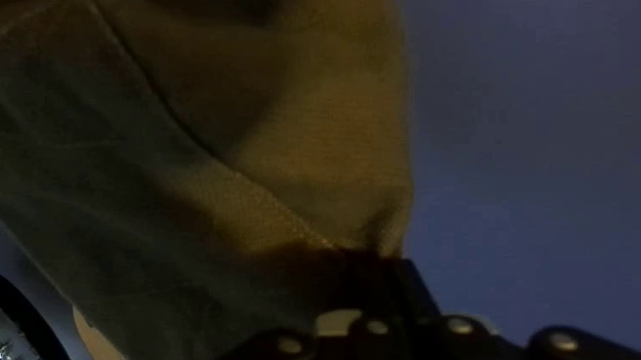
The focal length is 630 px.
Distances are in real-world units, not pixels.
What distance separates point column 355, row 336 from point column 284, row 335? ~0.6 in
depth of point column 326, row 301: ~6.6 in
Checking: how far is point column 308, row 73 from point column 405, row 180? ~1.5 in
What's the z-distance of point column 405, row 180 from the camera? ~6.6 in
